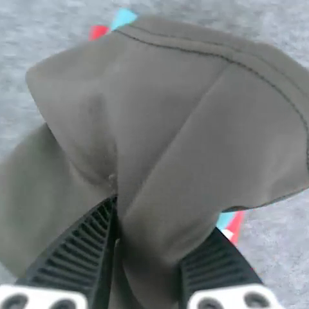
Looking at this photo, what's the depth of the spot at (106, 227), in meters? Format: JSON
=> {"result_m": 0.109}
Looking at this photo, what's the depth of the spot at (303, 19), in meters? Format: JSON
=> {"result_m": 0.265}
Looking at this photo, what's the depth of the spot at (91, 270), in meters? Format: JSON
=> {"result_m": 0.087}
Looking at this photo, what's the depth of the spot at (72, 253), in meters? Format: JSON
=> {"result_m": 0.093}
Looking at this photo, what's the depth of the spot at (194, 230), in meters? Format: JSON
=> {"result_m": 0.098}
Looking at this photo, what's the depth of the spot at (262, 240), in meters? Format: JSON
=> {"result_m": 0.252}
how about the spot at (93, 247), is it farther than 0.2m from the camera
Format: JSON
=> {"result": false}
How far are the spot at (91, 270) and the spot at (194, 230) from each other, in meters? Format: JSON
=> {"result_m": 0.035}
